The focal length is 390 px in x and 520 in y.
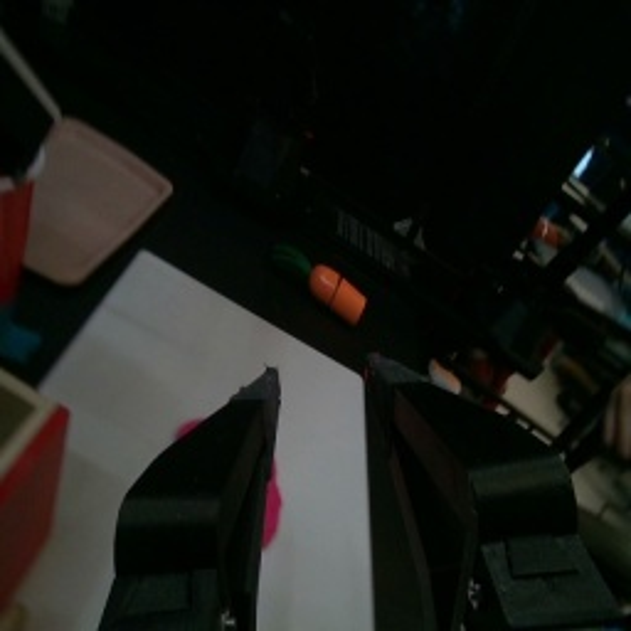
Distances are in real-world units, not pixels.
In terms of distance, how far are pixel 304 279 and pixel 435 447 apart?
434mm

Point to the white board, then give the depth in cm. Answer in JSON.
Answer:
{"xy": [124, 420], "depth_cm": 28.1}

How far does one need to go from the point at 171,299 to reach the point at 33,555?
0.210 metres

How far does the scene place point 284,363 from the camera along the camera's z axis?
0.409 meters

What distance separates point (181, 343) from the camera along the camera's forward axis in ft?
1.159

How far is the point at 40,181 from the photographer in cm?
39.4

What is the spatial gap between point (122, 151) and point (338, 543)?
0.439 metres

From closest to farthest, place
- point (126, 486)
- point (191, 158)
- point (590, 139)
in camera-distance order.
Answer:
point (126, 486) < point (191, 158) < point (590, 139)

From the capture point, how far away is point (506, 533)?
0.071 metres

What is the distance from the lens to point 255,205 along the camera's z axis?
0.577 m

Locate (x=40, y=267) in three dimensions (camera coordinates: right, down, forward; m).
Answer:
(-0.234, -0.031, 0.323)

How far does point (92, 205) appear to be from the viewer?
16.18 inches

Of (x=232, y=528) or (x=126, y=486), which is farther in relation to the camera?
(x=126, y=486)

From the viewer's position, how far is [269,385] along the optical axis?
4.87 inches

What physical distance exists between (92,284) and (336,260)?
37.1 cm

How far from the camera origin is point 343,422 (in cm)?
40.2

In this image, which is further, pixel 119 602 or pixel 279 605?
pixel 279 605

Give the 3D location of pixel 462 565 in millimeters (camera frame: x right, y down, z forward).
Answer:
(31, 39, 80)
